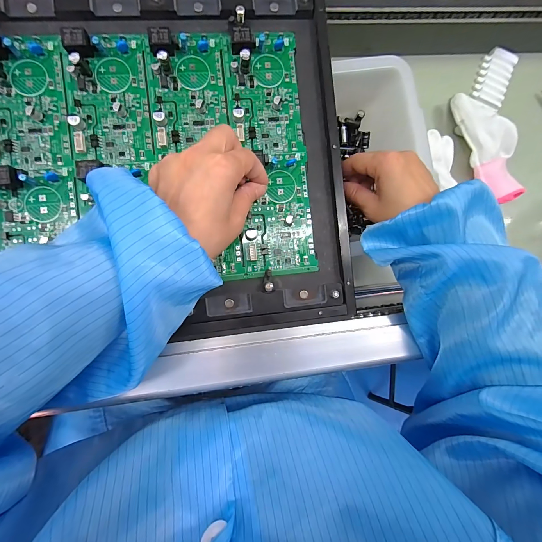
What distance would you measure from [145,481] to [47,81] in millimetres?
340

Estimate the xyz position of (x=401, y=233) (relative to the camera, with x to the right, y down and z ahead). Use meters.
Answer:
(0.116, -0.034, 0.257)

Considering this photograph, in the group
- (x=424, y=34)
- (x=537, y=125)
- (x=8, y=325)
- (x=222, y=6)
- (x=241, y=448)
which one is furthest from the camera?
(x=537, y=125)

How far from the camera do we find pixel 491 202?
25.5 cm

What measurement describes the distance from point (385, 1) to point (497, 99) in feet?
0.751

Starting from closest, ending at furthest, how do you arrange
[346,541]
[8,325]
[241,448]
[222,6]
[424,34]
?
[8,325] → [346,541] → [241,448] → [222,6] → [424,34]

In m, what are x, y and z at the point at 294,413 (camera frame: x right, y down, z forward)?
(0.020, 0.120, 0.244)

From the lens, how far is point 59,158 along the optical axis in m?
0.259

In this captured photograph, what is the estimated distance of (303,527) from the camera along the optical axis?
0.193 m

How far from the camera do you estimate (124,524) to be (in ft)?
0.603

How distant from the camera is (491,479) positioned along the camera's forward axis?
0.215m

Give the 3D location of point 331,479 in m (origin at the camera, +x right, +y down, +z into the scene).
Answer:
(0.044, 0.150, 0.209)

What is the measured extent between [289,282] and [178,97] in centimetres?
20.3

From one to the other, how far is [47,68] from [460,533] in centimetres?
45.9

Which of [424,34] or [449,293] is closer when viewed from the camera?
[449,293]

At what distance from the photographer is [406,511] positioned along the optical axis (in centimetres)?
18.1

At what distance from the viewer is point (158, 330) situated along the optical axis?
198mm

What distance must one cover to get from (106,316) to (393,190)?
0.817 ft

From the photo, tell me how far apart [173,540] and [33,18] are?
0.429m

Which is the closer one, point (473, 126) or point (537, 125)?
point (473, 126)

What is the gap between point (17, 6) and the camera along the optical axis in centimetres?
24.9

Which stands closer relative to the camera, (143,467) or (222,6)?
(143,467)

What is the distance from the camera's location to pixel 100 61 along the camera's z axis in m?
0.262
